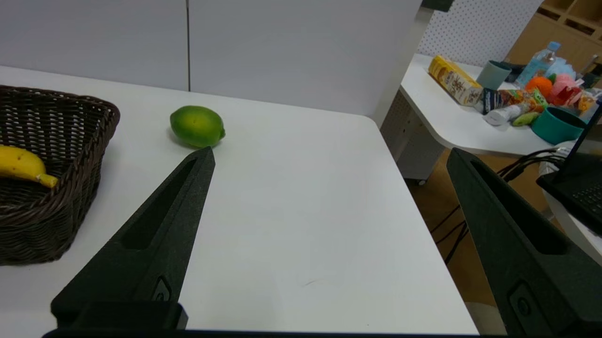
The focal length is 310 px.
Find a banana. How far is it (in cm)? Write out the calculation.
Pixel: (21, 165)
Edge pixels: (25, 179), (31, 152)
Apparent span = √((31 − 25)² + (179 − 152)²) = 28 px
Actual span ≈ 3.2 cm
Distance from the camera = focal length × actual span ÷ apparent span = 310 × 3.2 ÷ 28 = 35.4 cm
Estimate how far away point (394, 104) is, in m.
1.129
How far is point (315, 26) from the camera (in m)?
0.559
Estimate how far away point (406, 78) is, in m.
0.962
